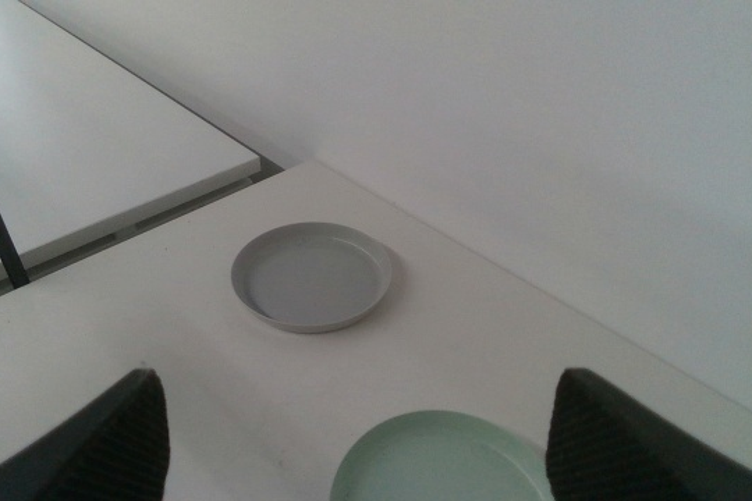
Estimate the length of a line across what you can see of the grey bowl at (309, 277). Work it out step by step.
Physical size ≈ 18.4 cm
Edge pixels: (231, 278), (393, 278)
Size in pixels = 393 − 231 = 162 px
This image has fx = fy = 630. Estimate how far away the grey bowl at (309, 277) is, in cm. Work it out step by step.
Depth = focal length × physical size / size in pixels = 630 × 18.4 / 162 = 71.6 cm
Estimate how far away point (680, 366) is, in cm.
62.4
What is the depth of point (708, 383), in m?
0.608
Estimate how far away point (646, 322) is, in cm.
63.2
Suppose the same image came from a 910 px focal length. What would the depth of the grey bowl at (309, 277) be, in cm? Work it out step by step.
Depth = focal length × physical size / size in pixels = 910 × 18.4 / 162 = 103.4 cm
